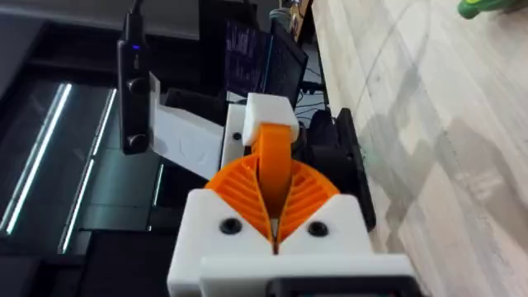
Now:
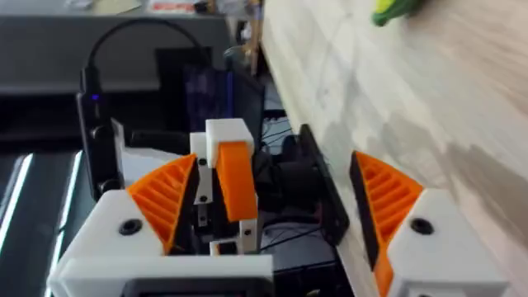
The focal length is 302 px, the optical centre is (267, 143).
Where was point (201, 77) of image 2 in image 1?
[243, 36]
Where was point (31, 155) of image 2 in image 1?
[71, 84]
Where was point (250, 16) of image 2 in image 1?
out of view
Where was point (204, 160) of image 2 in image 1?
[239, 135]
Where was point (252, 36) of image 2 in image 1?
out of view
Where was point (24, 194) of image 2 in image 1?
[62, 123]
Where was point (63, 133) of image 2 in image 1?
[103, 70]
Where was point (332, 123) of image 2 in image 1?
[378, 114]
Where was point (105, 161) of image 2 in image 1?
[137, 118]
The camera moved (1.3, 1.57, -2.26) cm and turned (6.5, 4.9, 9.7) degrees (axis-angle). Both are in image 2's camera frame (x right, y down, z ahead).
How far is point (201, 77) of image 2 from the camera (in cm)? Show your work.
Match in image 1: (243, 36)
Lens distortion: small
Corrected for the turn = (243, 36) rotated by (-6.5, -4.9, -9.7) degrees = (203, 80)
Disparity in y = 80 - 77 = 3 px, too small to triangulate
Depth: about 117.6 cm
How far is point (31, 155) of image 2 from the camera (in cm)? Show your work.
Match in image 1: (71, 84)
Lens distortion: small
Corrected for the turn = (71, 84) rotated by (-6.5, -4.9, -9.7) degrees = (30, 154)
Disparity in x = 30 - 31 = -1 px, too small to triangulate
Depth: about 280.0 cm
